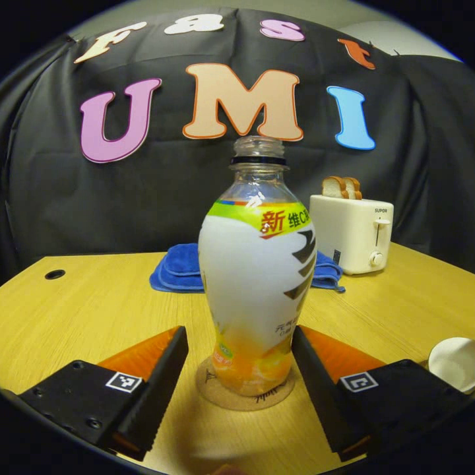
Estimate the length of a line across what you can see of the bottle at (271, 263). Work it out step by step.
Real size ~ 5.6 cm
Endpoints: (200, 272), (315, 258)
Size in pixels = sqrt((315 - 200)**2 + (272 - 258)**2) = 116 px
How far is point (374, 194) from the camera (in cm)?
64.9
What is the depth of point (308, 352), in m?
0.104
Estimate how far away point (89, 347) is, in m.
0.171
